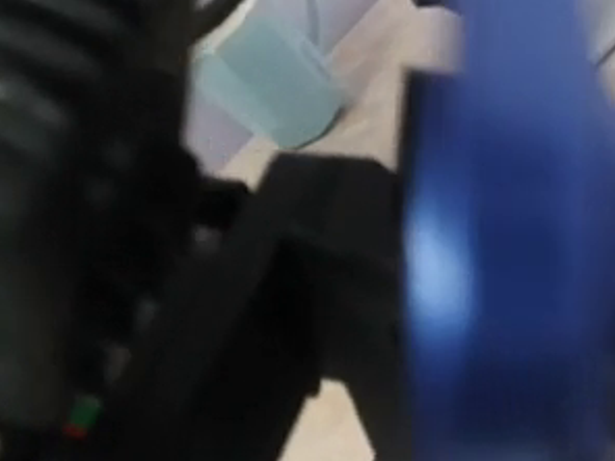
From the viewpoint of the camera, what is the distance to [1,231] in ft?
0.28

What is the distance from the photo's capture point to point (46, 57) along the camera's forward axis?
0.09 metres

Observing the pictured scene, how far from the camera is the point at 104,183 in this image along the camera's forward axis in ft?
0.35

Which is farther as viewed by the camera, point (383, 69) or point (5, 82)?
point (383, 69)

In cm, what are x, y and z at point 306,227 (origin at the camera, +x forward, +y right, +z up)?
(16.6, 0.0, 0.0)

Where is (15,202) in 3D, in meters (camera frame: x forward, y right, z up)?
(0.084, -0.023, 0.002)

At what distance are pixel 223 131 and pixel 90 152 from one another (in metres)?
0.79

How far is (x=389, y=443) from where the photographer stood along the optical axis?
0.574ft

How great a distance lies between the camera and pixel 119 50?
0.300ft

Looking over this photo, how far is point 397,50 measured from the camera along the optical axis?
0.78 meters

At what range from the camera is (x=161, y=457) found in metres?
0.14

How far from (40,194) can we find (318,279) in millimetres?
82

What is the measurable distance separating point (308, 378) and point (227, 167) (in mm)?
686

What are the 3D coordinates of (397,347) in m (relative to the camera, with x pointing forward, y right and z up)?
(0.157, 0.013, -0.018)

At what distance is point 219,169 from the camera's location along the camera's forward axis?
888 mm

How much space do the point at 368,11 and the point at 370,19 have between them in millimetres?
16

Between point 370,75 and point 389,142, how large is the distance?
0.09 meters

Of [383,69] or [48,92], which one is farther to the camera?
[383,69]

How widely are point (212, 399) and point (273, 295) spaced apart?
0.02 meters

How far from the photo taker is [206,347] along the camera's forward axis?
0.498ft
